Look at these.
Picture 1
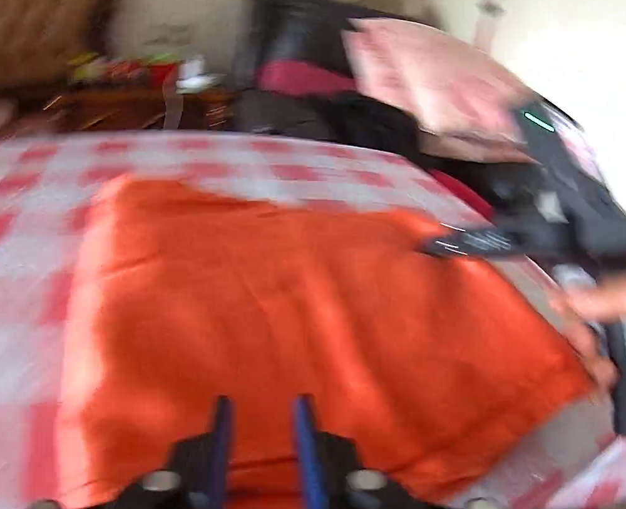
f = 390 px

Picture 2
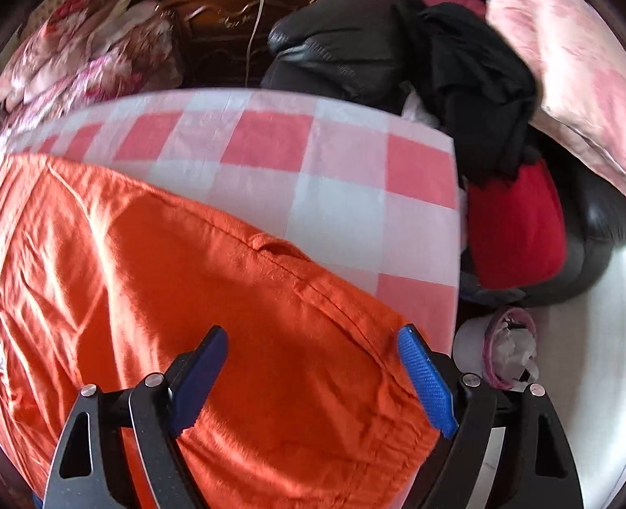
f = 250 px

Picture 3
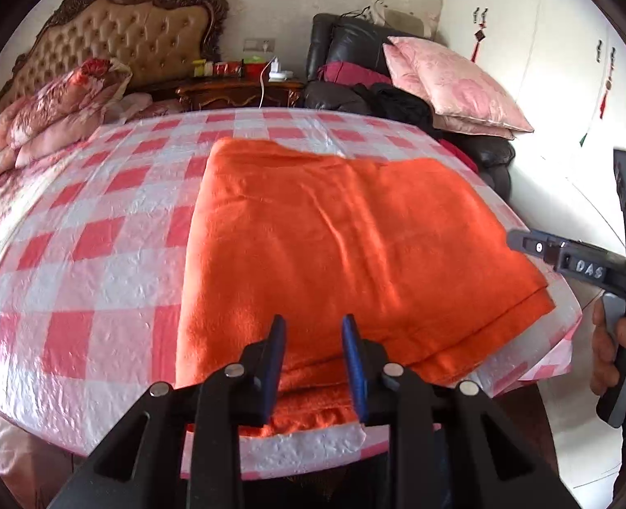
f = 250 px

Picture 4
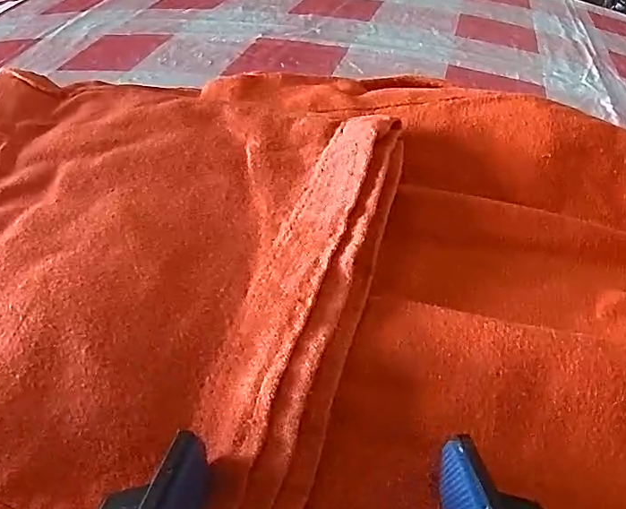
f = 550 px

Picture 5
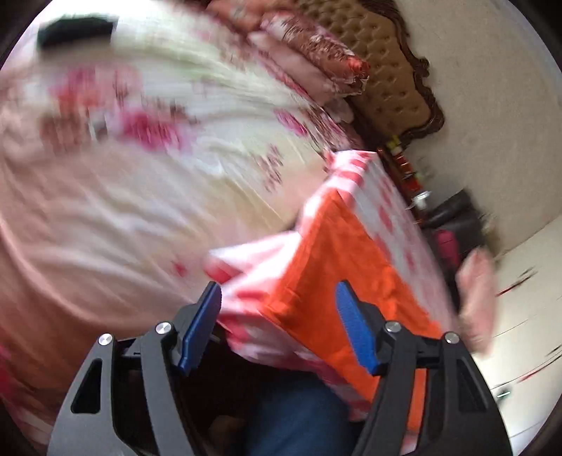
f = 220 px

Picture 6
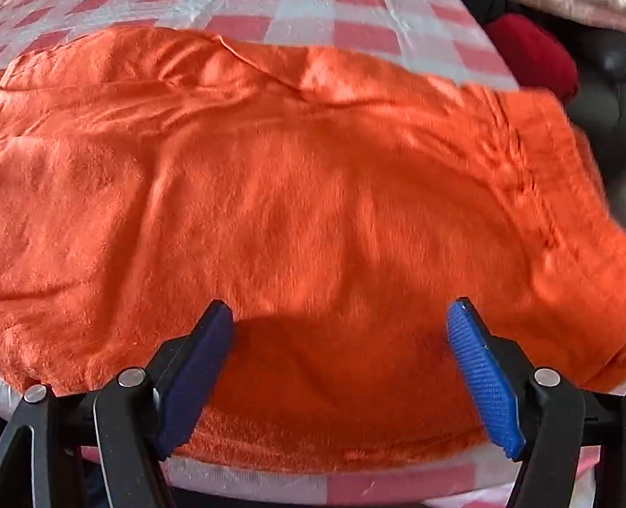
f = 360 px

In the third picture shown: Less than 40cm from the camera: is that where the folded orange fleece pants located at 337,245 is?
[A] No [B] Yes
B
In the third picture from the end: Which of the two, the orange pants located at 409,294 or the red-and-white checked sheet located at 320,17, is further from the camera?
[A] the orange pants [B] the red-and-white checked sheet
B
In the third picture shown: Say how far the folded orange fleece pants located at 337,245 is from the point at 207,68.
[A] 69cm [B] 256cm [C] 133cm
C
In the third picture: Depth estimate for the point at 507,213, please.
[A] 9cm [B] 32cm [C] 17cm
B
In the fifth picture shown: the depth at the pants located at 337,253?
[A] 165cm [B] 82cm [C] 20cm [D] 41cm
C
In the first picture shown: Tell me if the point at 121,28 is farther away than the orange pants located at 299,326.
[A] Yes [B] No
A
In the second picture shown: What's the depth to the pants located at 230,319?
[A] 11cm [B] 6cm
A
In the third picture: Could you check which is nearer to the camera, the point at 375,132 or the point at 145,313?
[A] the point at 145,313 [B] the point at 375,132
A
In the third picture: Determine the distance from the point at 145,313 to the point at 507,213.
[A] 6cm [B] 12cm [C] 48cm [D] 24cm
C
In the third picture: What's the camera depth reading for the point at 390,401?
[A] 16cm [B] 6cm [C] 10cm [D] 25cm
B
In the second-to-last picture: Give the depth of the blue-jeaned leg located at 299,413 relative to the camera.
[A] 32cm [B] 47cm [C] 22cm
C
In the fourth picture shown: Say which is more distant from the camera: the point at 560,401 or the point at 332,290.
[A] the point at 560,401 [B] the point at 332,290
B
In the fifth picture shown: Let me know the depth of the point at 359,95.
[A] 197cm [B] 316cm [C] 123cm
C
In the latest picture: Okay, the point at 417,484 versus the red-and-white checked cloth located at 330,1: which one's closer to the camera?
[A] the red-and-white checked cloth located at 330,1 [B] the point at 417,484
B
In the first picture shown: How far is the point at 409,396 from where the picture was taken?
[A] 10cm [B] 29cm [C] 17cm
C
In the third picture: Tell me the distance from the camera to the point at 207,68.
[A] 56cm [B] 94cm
B
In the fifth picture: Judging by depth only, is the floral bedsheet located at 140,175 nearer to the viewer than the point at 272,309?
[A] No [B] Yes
A
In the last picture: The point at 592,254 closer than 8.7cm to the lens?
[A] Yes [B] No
B
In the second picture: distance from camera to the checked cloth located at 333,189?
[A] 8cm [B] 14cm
B
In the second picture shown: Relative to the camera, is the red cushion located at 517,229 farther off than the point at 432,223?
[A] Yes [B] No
A
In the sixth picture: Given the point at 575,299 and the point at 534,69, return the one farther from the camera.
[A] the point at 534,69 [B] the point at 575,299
A
